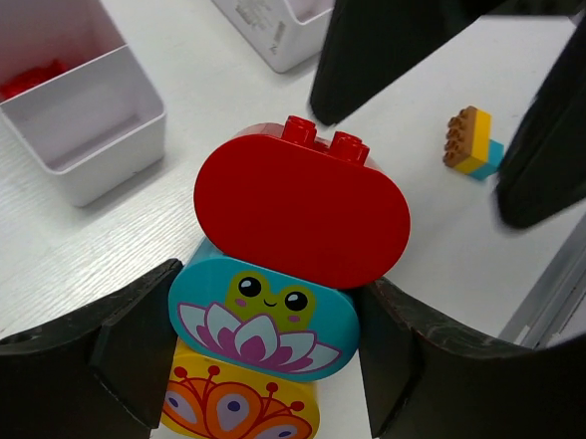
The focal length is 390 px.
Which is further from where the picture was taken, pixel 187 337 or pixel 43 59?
pixel 43 59

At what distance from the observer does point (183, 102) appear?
1.213ft

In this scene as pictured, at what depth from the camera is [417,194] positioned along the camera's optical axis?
0.416 m

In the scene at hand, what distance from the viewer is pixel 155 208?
331 mm

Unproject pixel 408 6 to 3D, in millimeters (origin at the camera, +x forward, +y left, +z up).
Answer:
(129, -38, 70)

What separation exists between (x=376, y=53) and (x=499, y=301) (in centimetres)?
35.7

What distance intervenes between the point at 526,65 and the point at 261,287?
0.575 m

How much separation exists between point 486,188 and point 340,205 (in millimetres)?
396

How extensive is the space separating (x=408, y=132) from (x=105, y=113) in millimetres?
307

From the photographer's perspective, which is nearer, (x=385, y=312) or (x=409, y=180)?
(x=385, y=312)

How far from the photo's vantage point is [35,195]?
0.305 m

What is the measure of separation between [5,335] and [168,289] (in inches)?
9.08

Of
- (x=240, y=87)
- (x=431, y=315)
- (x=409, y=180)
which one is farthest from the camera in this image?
(x=409, y=180)

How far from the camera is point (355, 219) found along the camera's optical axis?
0.112m

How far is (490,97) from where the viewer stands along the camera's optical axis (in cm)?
49.6

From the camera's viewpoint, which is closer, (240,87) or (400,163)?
(240,87)

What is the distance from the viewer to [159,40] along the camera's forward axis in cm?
38.2

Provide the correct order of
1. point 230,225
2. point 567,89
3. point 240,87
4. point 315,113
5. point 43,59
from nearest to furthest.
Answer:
point 567,89, point 230,225, point 315,113, point 43,59, point 240,87

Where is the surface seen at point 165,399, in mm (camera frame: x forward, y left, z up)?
(139, 46, -66)

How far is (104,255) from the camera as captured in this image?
1.008ft

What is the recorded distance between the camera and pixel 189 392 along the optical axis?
13.7 centimetres

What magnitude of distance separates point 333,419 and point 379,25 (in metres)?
0.299

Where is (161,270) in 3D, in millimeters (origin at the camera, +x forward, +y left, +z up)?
(128, 43, -17)
